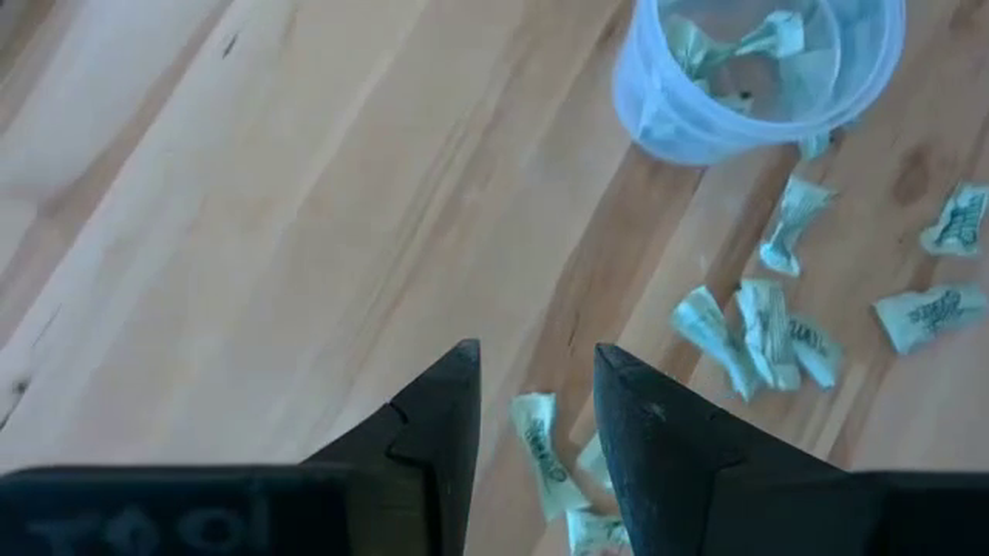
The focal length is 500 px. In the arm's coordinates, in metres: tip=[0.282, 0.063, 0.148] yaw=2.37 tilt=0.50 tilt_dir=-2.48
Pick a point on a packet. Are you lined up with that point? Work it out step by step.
Packet: pixel (540, 448)
Going straight down, the gripper lands at: (498, 362)
Offset right in the image ≈ 0.021 m
Offset up in the image ≈ -0.044 m
Image right, in the arm's axes = (cos(yaw), sin(yaw)) = (cos(2.37), sin(2.37)) = (-0.717, 0.697)
Image up, in the arm's axes = (-sin(yaw), cos(yaw)) = (-0.697, -0.717)
Move = offset right × image right + offset up × image up = 0.021 × (-0.717, 0.697) + (-0.044) × (-0.697, -0.717) = (0.016, 0.046) m
Target = tip + move = (0.282, 0.063) + (0.016, 0.046) = (0.298, 0.109) m
Distance to move = √(0.016² + 0.046²) = 0.049 m
Lined up (within 0.02 m)? 0.049 ≥ 0.02, so no
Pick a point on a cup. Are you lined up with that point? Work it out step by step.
Cup: pixel (680, 121)
Going straight down, the gripper lands at: (498, 362)
Offset right in the image ≈ 0.076 m
Offset up in the image ≈ 0.104 m
Image right, in the arm's axes = (cos(yaw), sin(yaw)) = (cos(2.37), sin(2.37)) = (-0.717, 0.697)
Image up, in the arm's axes = (-sin(yaw), cos(yaw)) = (-0.697, -0.717)
Move = offset right × image right + offset up × image up = 0.076 × (-0.717, 0.697) + 0.104 × (-0.697, -0.717) = (-0.127, -0.022) m
Target = tip + move = (0.282, 0.063) + (-0.127, -0.022) = (0.155, 0.041) m
Distance to move = √((-0.127)² + (-0.022)²) = 0.129 m
Lined up (within 0.02 m)? 0.129 ≥ 0.02, so no
